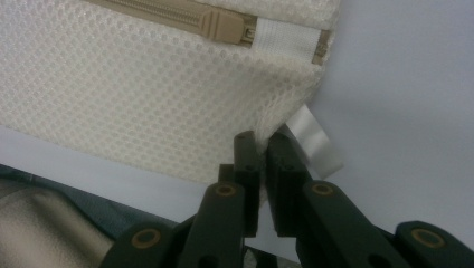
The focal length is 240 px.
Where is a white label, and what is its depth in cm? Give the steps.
Location: (312, 143)
Edge pixels: (295, 114), (332, 173)
Size in pixels = √((332 - 295)² + (173 - 114)²) = 70 px
Actual size ≈ 2.7 cm
Depth = focal length · actual size / size in pixels = 240 · 2.7 / 70 = 9.3 cm
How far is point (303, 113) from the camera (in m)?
0.091
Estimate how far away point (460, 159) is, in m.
0.101
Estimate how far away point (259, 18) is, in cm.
10.1
